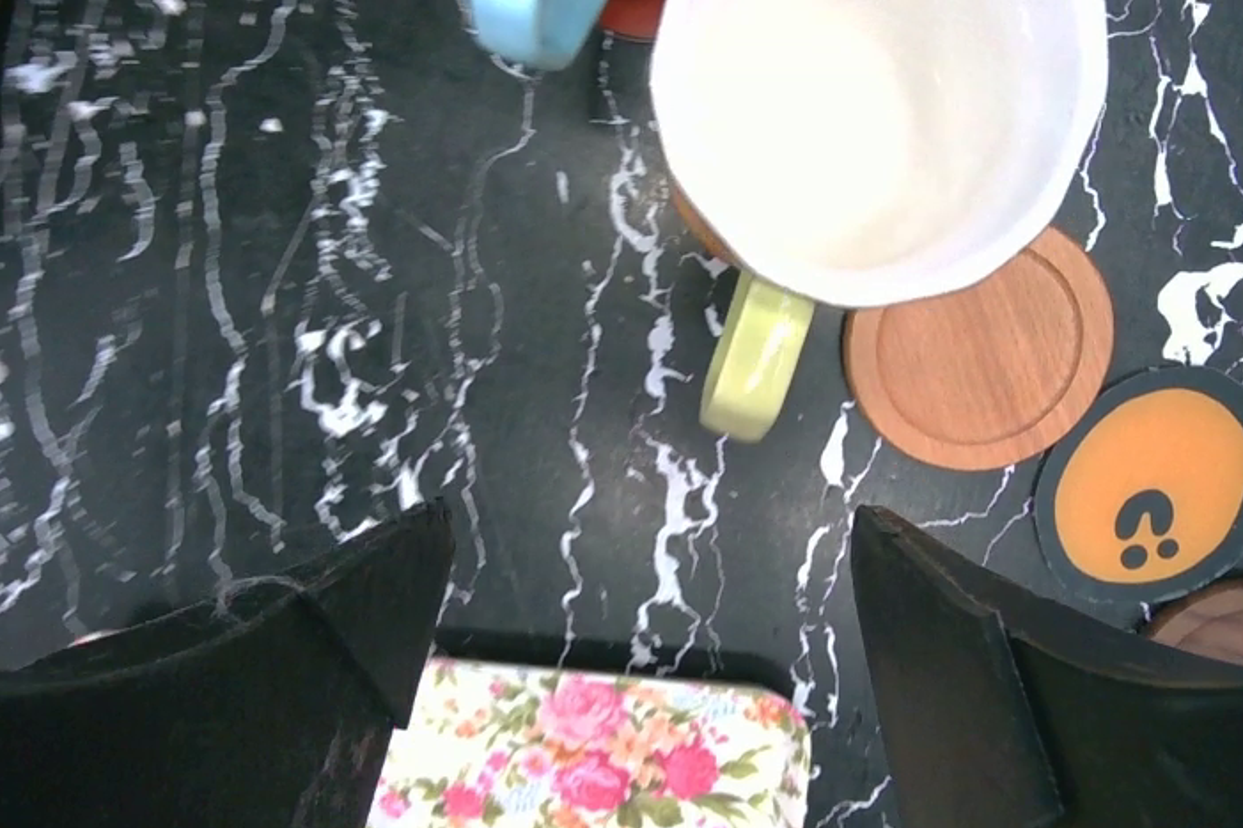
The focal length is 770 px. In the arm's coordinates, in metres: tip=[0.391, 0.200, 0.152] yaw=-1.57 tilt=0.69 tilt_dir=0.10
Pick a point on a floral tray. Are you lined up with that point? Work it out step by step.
Floral tray: at (541, 757)
Where the gripper would land, going straight down: (689, 409)
Gap right in the image: about -0.061 m
Gap up in the image: about -0.144 m
Image right, in the arm's axes = (cos(yaw), sin(yaw)) = (cos(-1.57), sin(-1.57)) = (0.001, -1.000)
Image up, in the arm's axes = (-sin(yaw), cos(yaw)) = (1.000, 0.001)
Move = gap right * image right + gap up * image up = -0.061 * (0.001, -1.000) + (-0.144) * (1.000, 0.001) = (-0.144, 0.061) m
New position = tip + move = (0.391, 0.200) + (-0.144, 0.061) = (0.247, 0.261) m
Length of the move = sqrt((-0.144)^2 + 0.061^2) = 0.156 m
Lined up (within 0.02 m)? 0.156 >= 0.02, so no
